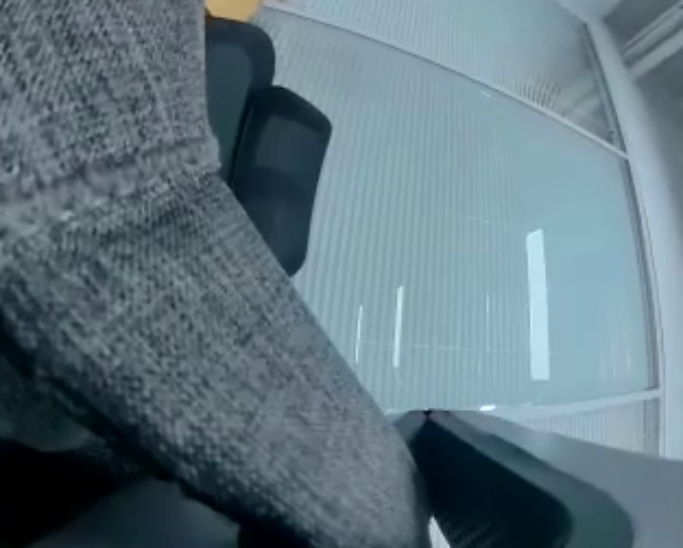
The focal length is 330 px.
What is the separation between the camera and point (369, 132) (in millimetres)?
847

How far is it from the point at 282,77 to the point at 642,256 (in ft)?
4.950

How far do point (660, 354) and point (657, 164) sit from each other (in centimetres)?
102.6

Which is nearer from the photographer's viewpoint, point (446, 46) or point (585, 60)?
point (446, 46)

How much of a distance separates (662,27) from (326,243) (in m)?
2.270

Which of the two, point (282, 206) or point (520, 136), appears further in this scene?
point (520, 136)

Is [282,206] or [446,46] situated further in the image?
[446,46]

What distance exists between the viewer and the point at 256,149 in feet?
1.824

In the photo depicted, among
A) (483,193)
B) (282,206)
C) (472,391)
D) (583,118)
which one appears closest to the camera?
(282,206)

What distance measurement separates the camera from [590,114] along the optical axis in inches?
43.61

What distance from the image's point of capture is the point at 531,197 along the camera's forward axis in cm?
93.0

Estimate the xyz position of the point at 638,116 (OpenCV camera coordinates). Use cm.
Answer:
(156.7, -85.7, 119.7)

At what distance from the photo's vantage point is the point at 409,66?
91.3 cm

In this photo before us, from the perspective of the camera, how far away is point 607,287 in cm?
94.1

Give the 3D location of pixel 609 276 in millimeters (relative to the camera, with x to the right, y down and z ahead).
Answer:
(974, 24, 954)

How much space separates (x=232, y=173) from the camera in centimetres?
56.4

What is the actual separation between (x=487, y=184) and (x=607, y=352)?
731mm

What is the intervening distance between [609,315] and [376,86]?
3.660 ft

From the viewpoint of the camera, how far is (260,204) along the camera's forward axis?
0.599 meters

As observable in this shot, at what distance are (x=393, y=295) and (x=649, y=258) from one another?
1157 millimetres

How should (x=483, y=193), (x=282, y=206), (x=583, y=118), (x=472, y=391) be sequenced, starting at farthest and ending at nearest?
(x=583, y=118) → (x=483, y=193) → (x=472, y=391) → (x=282, y=206)

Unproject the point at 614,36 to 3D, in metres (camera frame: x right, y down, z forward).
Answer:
(1.716, -1.594, 1.361)

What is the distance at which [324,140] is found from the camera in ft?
1.992
